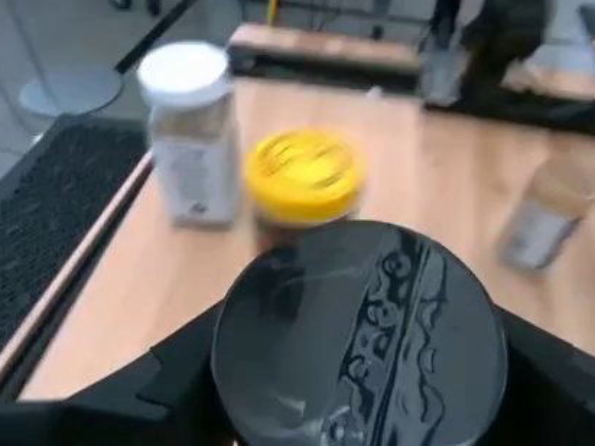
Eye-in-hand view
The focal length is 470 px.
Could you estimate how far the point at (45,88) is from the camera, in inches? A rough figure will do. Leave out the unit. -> 75
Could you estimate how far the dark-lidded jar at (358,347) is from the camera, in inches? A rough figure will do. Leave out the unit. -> 3
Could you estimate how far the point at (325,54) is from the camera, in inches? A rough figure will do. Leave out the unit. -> 30
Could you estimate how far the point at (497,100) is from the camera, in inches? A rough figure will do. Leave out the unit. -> 25
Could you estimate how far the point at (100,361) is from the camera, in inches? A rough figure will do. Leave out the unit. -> 10
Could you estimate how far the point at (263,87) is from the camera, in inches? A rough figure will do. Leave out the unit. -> 17
